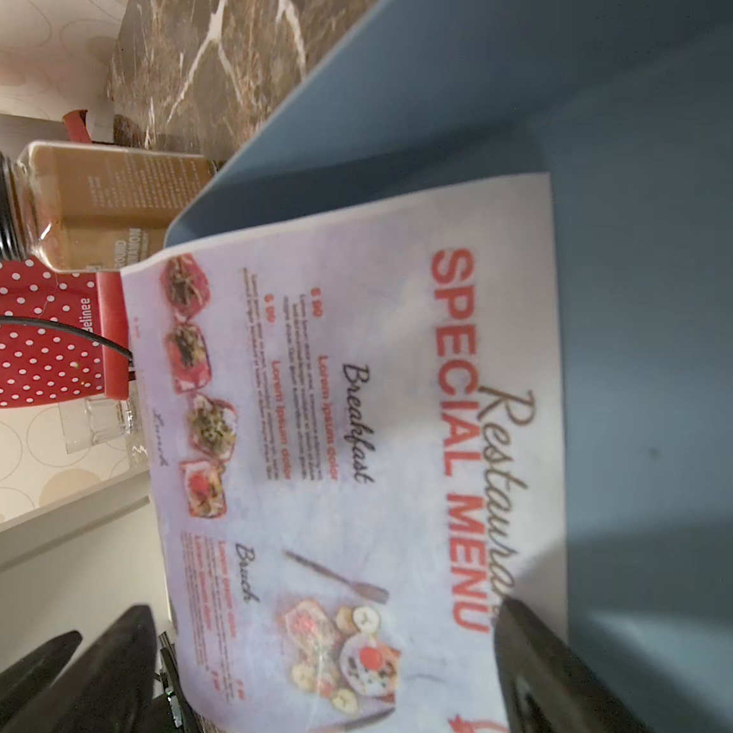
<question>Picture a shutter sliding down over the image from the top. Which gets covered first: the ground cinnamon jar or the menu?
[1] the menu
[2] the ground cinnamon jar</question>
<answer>[2] the ground cinnamon jar</answer>
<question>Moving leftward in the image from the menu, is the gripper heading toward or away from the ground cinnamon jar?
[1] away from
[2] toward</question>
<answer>[2] toward</answer>
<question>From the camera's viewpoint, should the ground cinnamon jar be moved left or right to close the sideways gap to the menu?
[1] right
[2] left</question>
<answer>[1] right</answer>
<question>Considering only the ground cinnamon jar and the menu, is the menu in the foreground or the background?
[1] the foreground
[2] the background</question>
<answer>[1] the foreground</answer>
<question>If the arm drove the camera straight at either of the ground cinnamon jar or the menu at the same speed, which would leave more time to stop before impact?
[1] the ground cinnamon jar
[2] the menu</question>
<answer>[1] the ground cinnamon jar</answer>
